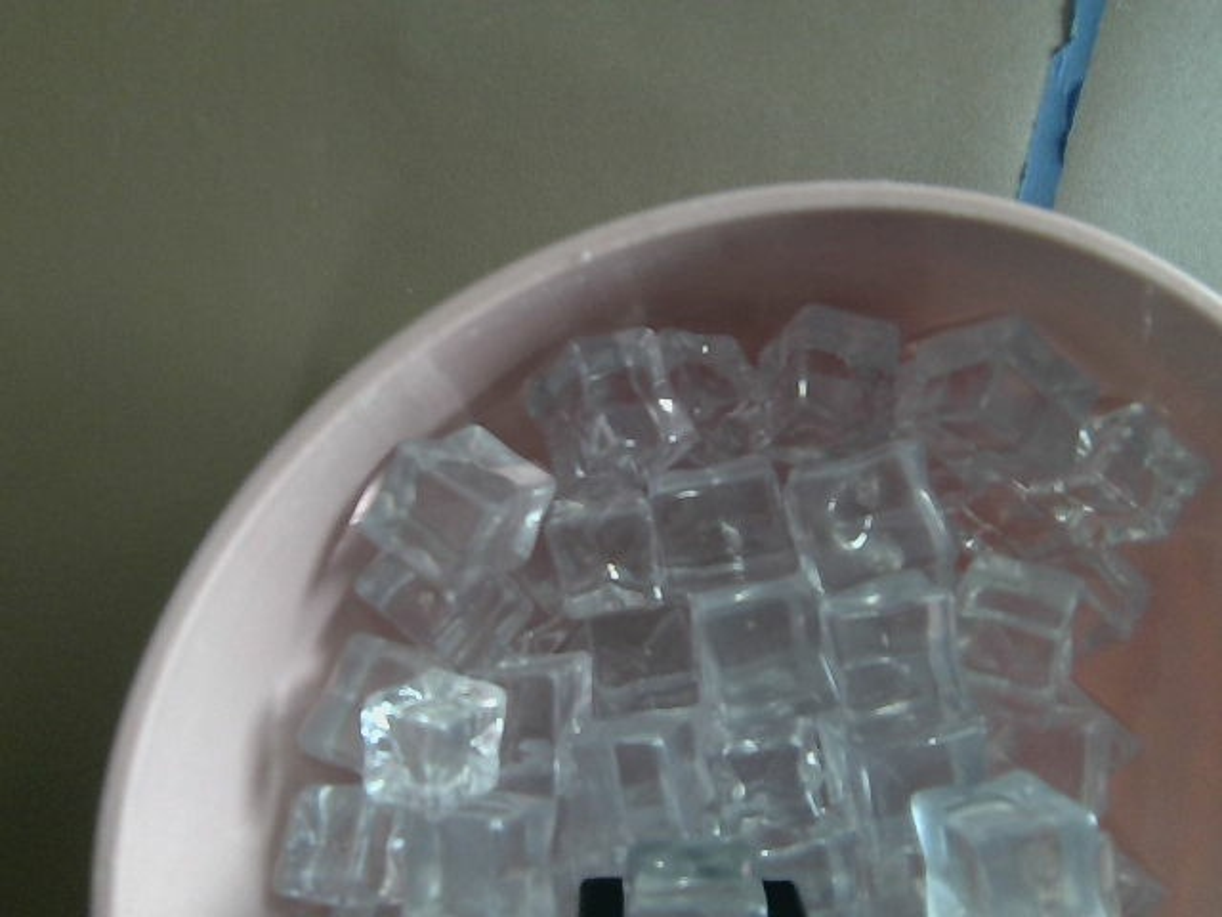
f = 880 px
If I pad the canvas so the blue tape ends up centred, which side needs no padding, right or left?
left

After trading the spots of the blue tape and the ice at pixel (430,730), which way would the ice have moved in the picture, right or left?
right

